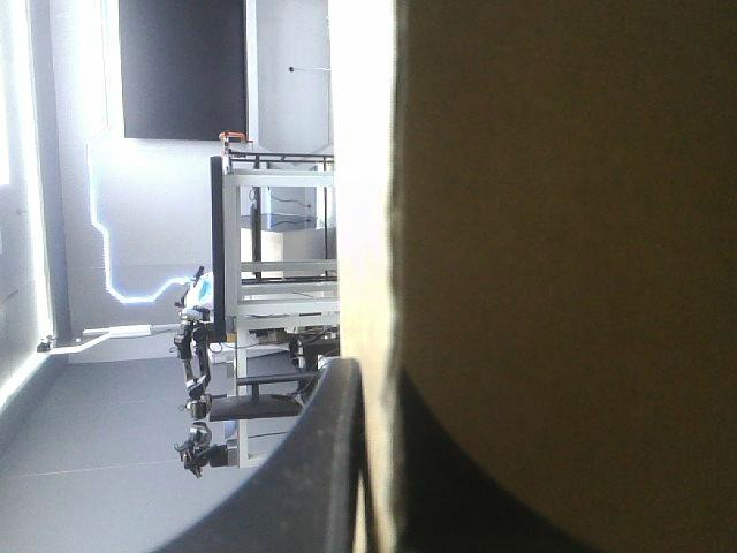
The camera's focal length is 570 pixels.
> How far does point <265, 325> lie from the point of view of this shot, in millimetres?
3500 millimetres
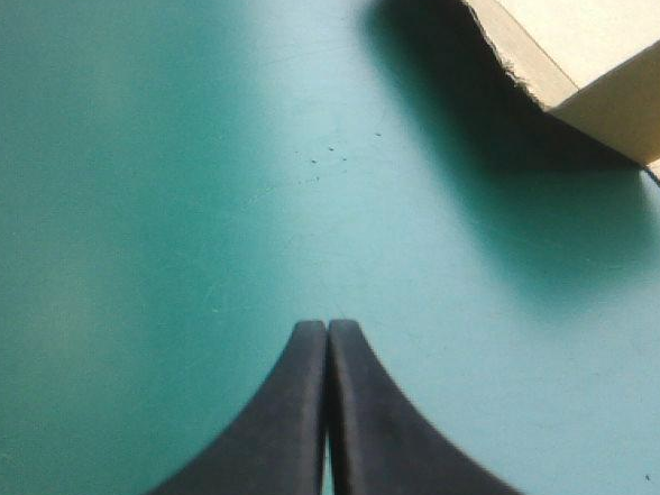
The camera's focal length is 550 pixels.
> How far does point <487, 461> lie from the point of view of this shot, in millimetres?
205 millimetres
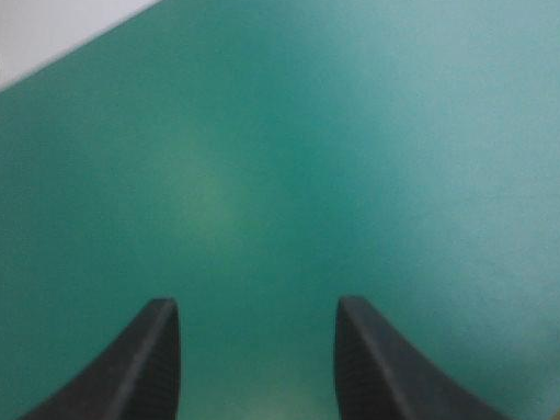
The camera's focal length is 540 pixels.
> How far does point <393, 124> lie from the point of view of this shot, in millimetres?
418 millimetres
